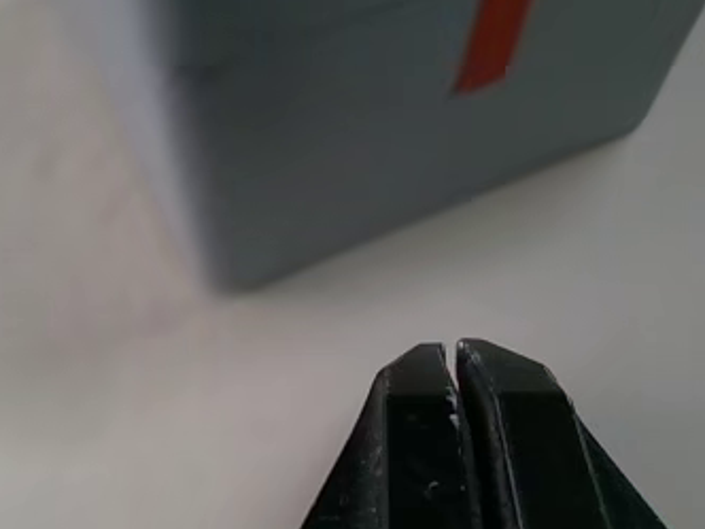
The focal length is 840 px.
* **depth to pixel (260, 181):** 9.9 cm
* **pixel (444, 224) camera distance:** 12.6 cm
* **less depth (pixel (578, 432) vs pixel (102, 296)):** pixel (578, 432)
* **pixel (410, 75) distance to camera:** 9.6 cm
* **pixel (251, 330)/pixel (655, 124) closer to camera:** pixel (251, 330)
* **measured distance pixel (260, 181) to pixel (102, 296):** 3.3 cm
